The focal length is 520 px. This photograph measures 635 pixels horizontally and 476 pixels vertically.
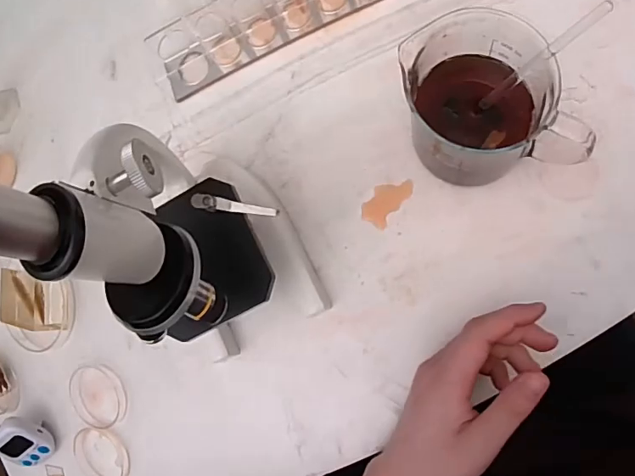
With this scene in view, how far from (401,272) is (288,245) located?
8.9 cm

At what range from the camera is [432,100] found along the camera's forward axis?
35.2 cm

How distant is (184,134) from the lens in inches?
17.96

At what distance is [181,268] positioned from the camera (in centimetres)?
26.3

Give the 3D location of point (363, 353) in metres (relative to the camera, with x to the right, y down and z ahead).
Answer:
(0.033, 0.091, 0.403)

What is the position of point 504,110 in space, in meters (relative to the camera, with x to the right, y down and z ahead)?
(0.132, -0.091, 0.346)

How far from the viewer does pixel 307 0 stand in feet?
1.385

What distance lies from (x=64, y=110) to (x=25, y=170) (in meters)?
0.077

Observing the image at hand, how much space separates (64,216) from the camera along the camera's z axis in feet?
0.627

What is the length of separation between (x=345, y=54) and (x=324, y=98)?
4.4 cm

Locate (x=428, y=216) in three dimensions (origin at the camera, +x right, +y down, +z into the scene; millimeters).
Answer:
(87, -17, 405)

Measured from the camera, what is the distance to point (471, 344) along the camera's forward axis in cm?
30.9

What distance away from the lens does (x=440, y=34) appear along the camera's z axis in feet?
1.028

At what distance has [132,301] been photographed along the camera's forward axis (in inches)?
10.48

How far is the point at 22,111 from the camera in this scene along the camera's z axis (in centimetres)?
50.5
